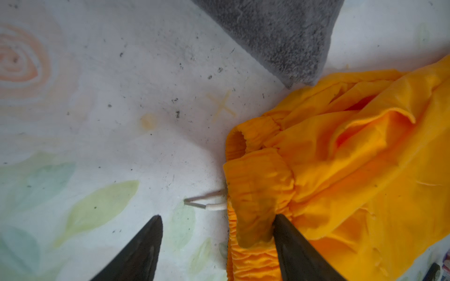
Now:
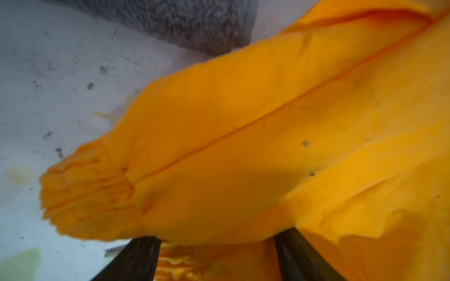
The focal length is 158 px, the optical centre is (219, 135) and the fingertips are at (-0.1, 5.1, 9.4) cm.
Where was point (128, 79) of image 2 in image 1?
[231, 80]
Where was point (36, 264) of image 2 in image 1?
[132, 193]
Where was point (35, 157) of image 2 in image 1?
[162, 112]
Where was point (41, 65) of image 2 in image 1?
[187, 55]
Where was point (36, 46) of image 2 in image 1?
[189, 43]
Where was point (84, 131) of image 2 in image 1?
[196, 105]
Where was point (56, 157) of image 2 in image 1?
[175, 117]
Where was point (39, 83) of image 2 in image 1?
[182, 65]
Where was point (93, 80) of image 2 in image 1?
[212, 74]
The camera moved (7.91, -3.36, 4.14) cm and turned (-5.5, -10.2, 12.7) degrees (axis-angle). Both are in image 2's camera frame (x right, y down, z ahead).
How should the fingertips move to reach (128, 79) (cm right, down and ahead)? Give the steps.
Match in image 1: (231, 80)
Lens distortion: small
Without the rotation = (231, 80) rotated by (5.5, 10.2, -12.7) degrees = (246, 56)
Disparity in x = 246 - 128 = 118 px
Pixels from centre = 246 - 219 = 27 px
Depth = (focal length · move right - pixels from centre · move ahead) / disparity = (158 · 7.91 - 27 · 4.14) / 118 = (1249.78 - 111.78) / 118 = 1138 / 118 = 9.6 cm
Right of the camera ≈ -5.6 cm
Down from the camera ≈ -3.2 cm
Offset = (right, down, depth) - fingertips = (-5.6, -3.2, 9.6) - (-0.1, 5.1, 9.4) = (-5.5, -8.3, 0.2) cm
Between the fingers? no
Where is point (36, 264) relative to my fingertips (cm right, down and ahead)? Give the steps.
Match in image 1: (132, 193)
Lens distortion: small
Without the rotation = (132, 193) rotated by (5.5, 10.2, -12.7) degrees = (179, 186)
Disparity in x = 179 - 36 = 143 px
Pixels from centre = 179 - 219 = -40 px
Depth = (focal length · move right - pixels from centre · move ahead) / disparity = (158 · 7.91 - (-40) · 4.14) / 143 = (1249.78 - (-165.6)) / 143 = 1415.38 / 143 = 9.9 cm
Right of the camera ≈ -11.5 cm
Down from the camera ≈ 7.6 cm
Offset = (right, down, depth) - fingertips = (-11.5, 7.6, 9.9) - (-0.1, 5.1, 9.4) = (-11.4, 2.5, 0.5) cm
Between the fingers? no
